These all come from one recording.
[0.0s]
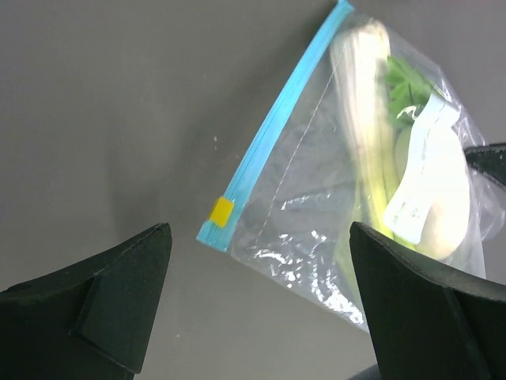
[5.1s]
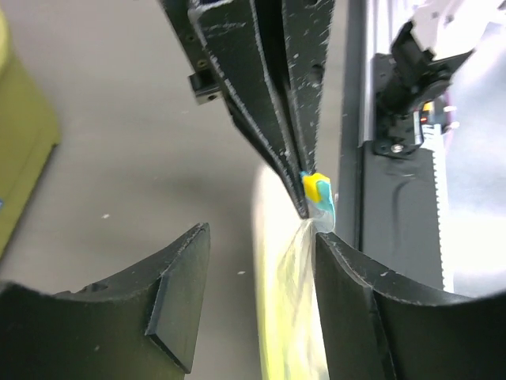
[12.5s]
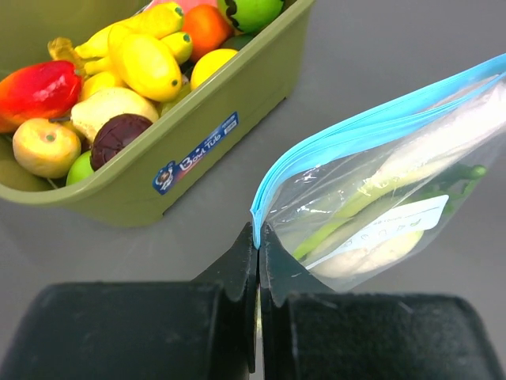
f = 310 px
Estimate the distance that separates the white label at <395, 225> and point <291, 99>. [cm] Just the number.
27.1
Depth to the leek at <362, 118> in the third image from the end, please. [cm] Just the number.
25.6
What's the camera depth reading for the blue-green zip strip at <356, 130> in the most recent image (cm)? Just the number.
13.9
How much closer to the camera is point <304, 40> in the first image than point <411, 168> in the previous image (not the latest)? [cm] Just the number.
19.5
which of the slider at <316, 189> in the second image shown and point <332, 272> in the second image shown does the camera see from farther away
slider at <316, 189> in the second image shown
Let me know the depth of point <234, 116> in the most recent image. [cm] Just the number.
33.8
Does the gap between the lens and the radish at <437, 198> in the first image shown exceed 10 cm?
Yes.
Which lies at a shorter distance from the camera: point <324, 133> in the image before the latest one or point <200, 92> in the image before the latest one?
point <200, 92> in the image before the latest one
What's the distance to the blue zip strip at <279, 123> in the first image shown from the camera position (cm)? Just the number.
19.8
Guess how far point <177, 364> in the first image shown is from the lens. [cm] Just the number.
20.8
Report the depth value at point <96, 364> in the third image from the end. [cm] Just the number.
8.4
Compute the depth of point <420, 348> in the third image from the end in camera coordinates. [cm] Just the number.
8.1
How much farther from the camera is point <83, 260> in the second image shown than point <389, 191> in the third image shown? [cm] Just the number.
18.7
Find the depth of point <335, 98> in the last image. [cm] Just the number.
44.0
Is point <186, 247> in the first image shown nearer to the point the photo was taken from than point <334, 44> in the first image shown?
Yes.
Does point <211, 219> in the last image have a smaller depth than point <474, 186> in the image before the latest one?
Yes.
